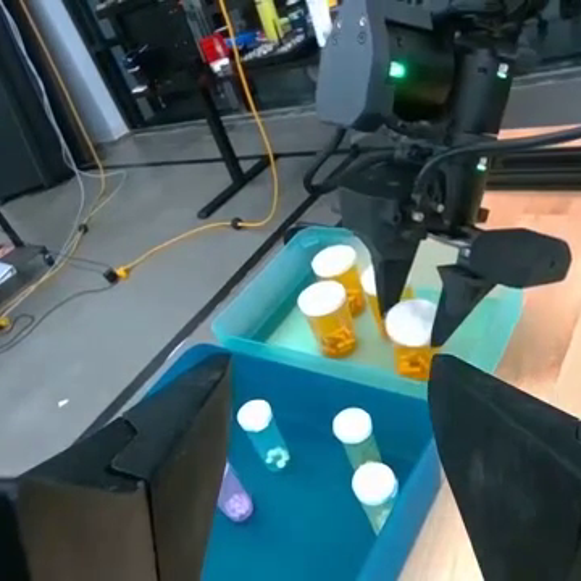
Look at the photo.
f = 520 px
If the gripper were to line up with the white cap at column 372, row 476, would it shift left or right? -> My answer: right.
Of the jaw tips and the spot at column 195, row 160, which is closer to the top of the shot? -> The spot at column 195, row 160 is nearer the top of the shot than the jaw tips.
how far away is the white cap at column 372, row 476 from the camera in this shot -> About 33.3 cm.
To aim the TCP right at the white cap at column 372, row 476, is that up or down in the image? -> Looks like down.
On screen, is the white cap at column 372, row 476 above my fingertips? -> No.
